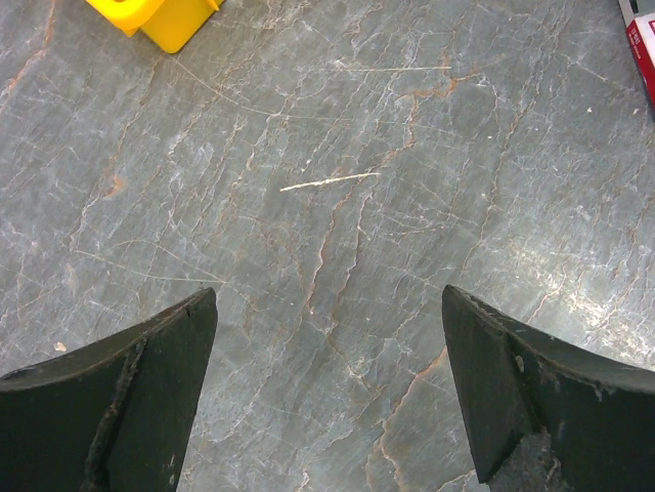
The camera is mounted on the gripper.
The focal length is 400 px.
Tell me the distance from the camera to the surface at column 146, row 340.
0.095 metres
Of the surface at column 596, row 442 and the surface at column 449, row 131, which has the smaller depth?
the surface at column 596, row 442
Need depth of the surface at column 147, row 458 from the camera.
0.094 metres
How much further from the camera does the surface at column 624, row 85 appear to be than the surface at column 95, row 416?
0.177 metres
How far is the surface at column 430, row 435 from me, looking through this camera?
0.239 metres
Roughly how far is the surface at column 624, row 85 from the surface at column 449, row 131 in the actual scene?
0.111 metres
